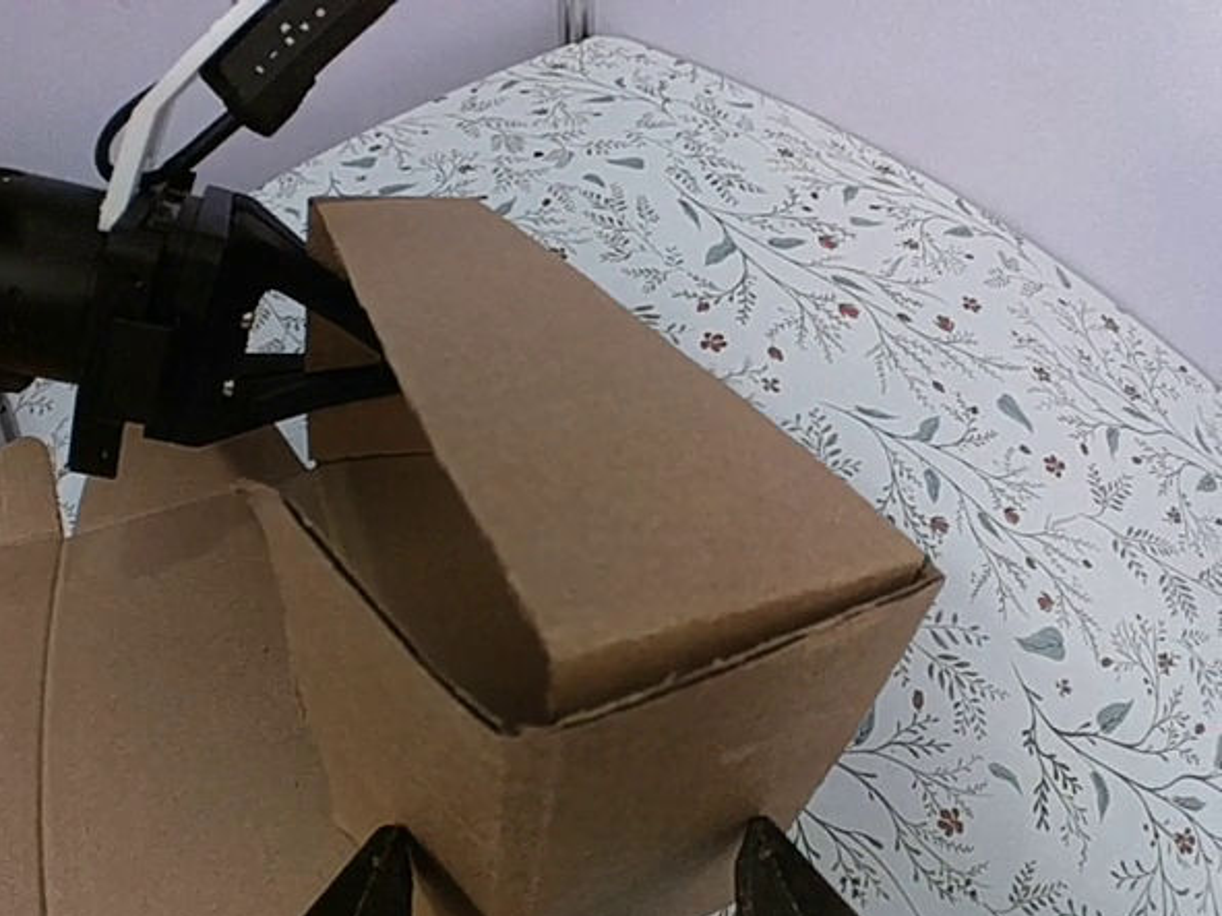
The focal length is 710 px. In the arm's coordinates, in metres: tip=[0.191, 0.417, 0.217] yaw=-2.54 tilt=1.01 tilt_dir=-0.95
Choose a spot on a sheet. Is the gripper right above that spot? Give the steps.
Sheet: at (1018, 817)
Going straight down, the gripper lands at: (571, 855)
Gap right in the image ≈ 0.210 m
Gap up in the image ≈ 0.004 m
Image right, in the arm's axes = (cos(yaw), sin(yaw)) = (cos(-2.54), sin(-2.54)) = (-0.824, -0.566)
Image up, in the arm's axes = (-sin(yaw), cos(yaw)) = (0.566, -0.824)
Move = gap right × image right + gap up × image up = 0.210 × (-0.824, -0.566) + 0.004 × (0.566, -0.824) = (-0.171, -0.122) m
Target = tip + move = (0.191, 0.417) + (-0.171, -0.122) = (0.020, 0.295) m
Length of the move = √((-0.171)² + (-0.122)²) = 0.210 m
Lined up (within 0.02 m)? 0.210 ≥ 0.02, so no
